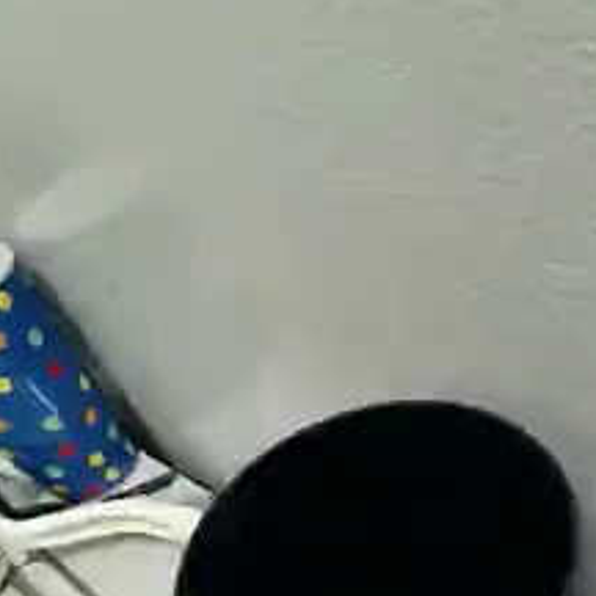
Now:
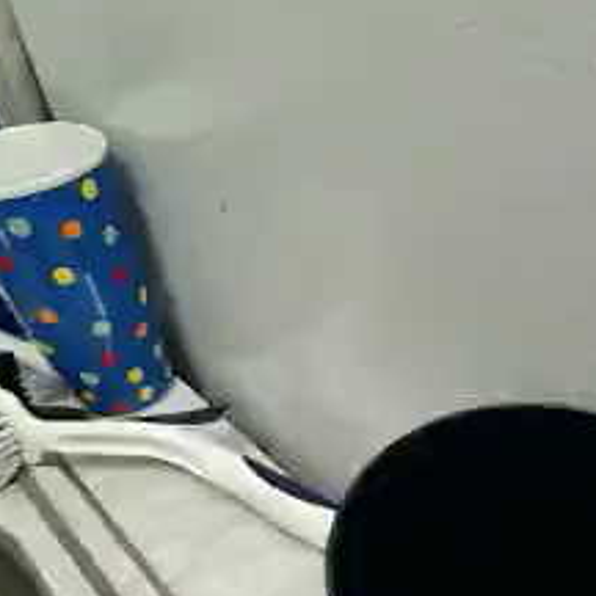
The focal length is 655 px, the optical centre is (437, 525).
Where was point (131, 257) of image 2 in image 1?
[62, 352]
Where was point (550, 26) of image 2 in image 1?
[269, 63]
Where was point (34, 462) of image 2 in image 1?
[21, 562]
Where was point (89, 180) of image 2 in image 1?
[1, 293]
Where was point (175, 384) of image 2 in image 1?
[139, 459]
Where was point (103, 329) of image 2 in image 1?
[54, 424]
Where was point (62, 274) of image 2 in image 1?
[0, 383]
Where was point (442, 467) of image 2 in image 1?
[301, 487]
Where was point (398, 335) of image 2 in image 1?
[282, 368]
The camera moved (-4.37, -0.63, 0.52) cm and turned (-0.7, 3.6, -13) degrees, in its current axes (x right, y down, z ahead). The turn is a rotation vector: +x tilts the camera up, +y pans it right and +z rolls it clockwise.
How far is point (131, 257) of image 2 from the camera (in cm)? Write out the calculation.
Same point in image 1: (62, 352)
Lens distortion: small
With the camera's turn undone = (62, 352) rotated by (0.7, -3.6, 13) degrees = (56, 249)
Shift in x = 56 - 131 = -75 px
Pixels from centre = 56 - 437 = -381 px
Depth = (focal length × move right - pixels from centre × move ahead) / shift = (655 × (-4.37) - (-381) × 0.52) / (-75) = (-2862.35 - (-198.12)) / (-75) = -2664.23 / (-75) = 35.5 cm
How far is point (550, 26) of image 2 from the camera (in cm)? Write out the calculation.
Same point in image 1: (269, 63)
Lens distortion: small
With the camera's turn undone = (269, 63) rotated by (0.7, -3.6, 13) degrees = (336, 13)
Shift in x = 336 - 550 = -214 px
Pixels from centre = 336 - 437 = -101 px
Depth = (focal length × move right - pixels from centre × move ahead) / shift = (655 × (-4.37) - (-101) × 0.52) / (-214) = (-2862.35 - (-52.52)) / (-214) = -2809.83 / (-214) = 13.1 cm
